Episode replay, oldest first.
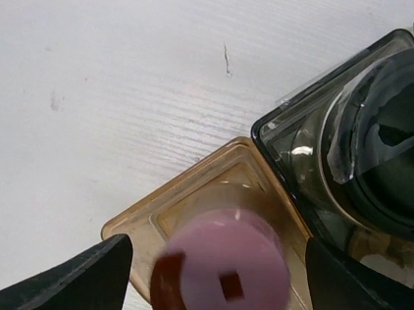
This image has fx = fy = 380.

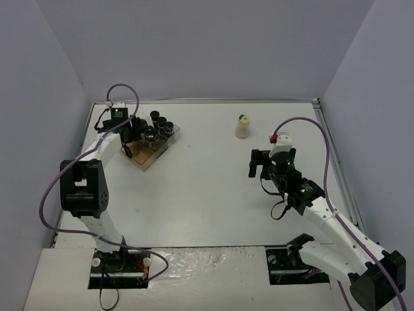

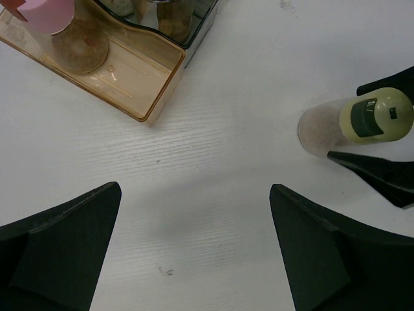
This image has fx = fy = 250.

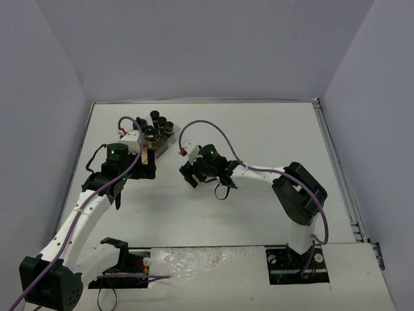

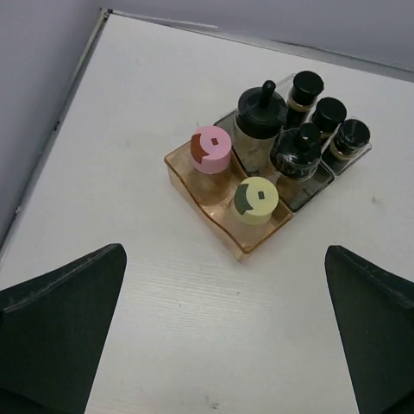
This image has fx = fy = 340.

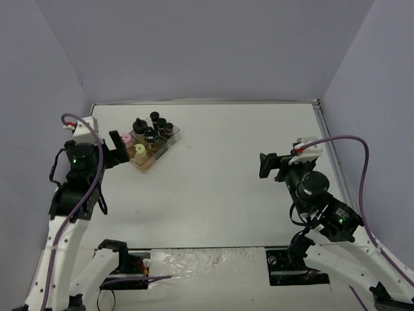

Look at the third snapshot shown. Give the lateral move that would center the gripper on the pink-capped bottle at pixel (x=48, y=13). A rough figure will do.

115 mm to the left

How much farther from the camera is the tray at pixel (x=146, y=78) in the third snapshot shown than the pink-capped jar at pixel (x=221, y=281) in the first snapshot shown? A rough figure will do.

174 mm

